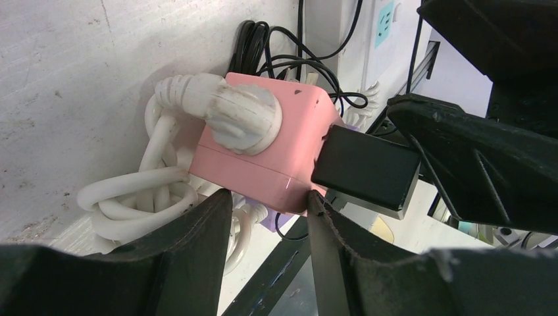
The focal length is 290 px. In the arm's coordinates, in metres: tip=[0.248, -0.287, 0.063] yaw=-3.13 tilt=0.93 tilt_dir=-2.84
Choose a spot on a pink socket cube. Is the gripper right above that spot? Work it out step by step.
Pink socket cube: at (268, 176)
Where the gripper would land: (267, 193)
Gap right in the image ~ -0.009 m
Gap up in the image ~ 0.022 m
Image right, in the arm's axes = (cos(yaw), sin(yaw)) = (cos(-3.13), sin(-3.13)) = (-1.000, -0.012)
Image up, in the arm's axes = (-sin(yaw), cos(yaw)) = (0.012, -1.000)
Move = gap right * image right + gap up * image up = -0.009 * (-1.000, -0.012) + 0.022 * (0.012, -1.000) = (0.009, -0.022) m
New position = tip + move = (0.248, -0.287) + (0.009, -0.022) = (0.257, -0.309) m
Length of the move = sqrt(0.009**2 + (-0.022)**2) = 0.024 m
Lined up (within 0.02 m)? 0.024 >= 0.02, so no
